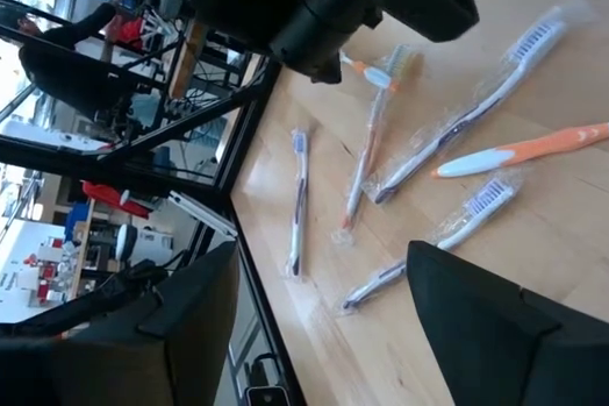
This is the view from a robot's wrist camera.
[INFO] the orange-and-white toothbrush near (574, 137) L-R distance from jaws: 15.0cm right
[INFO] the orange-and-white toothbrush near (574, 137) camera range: 21.2cm
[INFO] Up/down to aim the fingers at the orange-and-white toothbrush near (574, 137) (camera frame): Up
